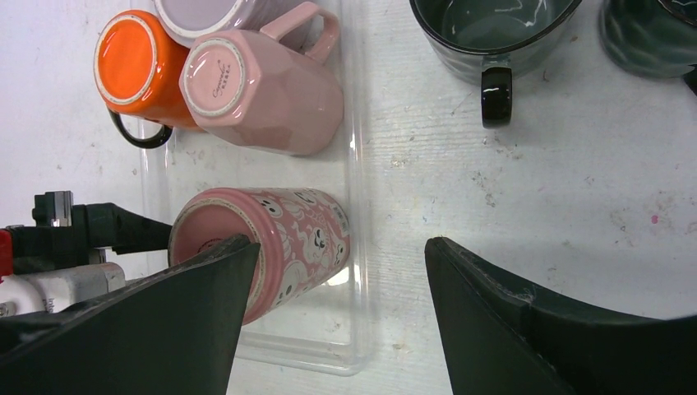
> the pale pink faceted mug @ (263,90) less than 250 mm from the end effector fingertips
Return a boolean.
true
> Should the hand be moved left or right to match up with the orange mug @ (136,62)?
Left, no doubt.
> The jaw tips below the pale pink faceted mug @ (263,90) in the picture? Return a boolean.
True.
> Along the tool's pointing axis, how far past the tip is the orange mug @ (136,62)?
Around 17.7 cm to go.
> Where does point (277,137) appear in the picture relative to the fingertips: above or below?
In the picture, point (277,137) is above the fingertips.
